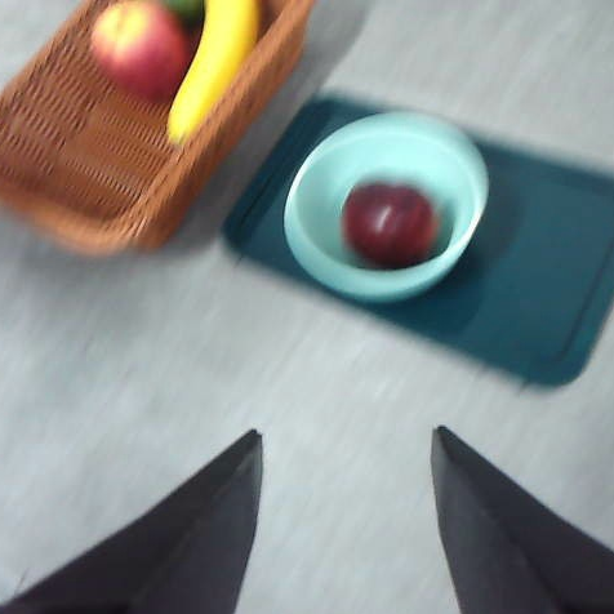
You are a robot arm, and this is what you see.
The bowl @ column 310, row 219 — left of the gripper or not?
yes

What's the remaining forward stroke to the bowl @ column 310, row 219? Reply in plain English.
Around 10.7 inches to go.

